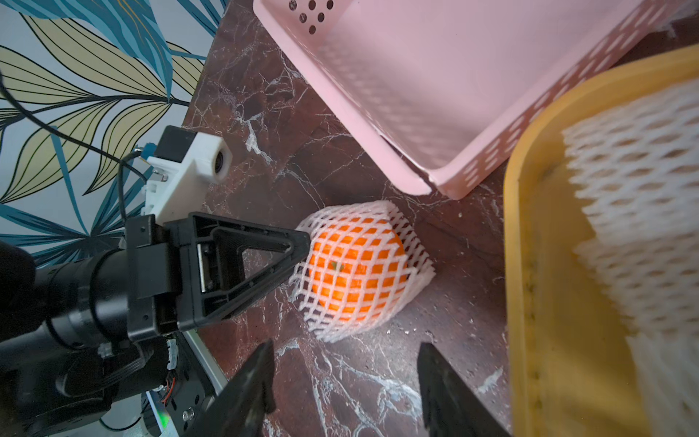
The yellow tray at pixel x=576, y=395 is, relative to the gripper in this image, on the right.
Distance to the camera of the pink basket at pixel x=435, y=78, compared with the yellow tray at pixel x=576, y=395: farther.
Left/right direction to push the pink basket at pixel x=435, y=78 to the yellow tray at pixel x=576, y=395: right.
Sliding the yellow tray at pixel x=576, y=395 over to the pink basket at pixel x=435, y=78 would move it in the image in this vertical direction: up.
